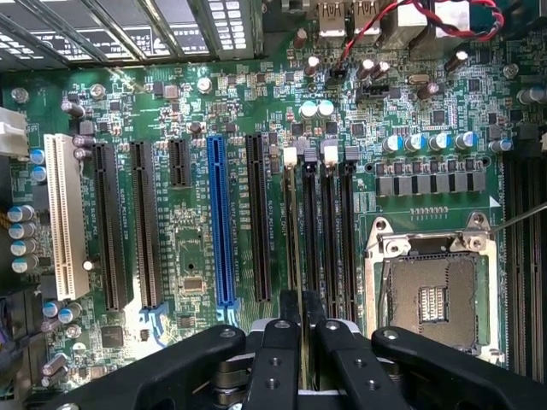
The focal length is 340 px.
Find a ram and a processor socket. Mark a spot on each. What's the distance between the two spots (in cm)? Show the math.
Ram: pixel (294, 239), depth ≈ 18.7 cm
Processor socket: pixel (432, 295), depth ≈ 19.0 cm
Gap in the image plane ≈ 8.6 cm
Depth gap = 19.0 - 18.7 = 0.3 cm
Distance = √(gap in the image plane² + depth gap²) = √(8.6² + 0.3²) = 8.6 cm
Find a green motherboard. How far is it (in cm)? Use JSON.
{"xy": [187, 248], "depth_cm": 18.9}
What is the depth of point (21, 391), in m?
0.172
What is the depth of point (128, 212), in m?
0.187
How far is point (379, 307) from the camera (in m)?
0.190
